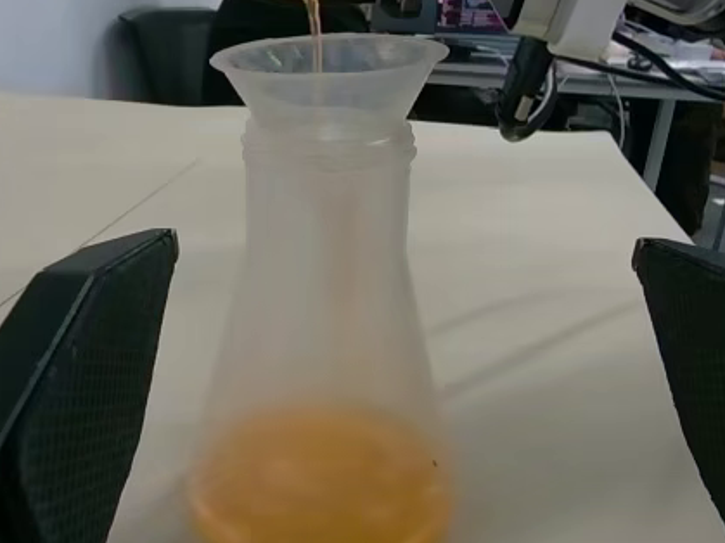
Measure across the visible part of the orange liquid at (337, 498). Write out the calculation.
Real size ≈ 8.3 cm
Edges: (191, 498), (449, 498)
Apparent size = 449 - 191 = 258 px
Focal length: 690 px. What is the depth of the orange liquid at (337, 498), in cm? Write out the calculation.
Distance from the camera = focal length * real size / apparent size = 690 * 8.3 / 258 = 22.2 cm
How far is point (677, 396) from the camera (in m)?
0.09
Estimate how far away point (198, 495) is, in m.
0.22
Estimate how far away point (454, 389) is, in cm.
27.7
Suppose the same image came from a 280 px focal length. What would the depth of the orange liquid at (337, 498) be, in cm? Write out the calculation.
Distance from the camera = focal length * real size / apparent size = 280 * 8.3 / 258 = 9.0 cm
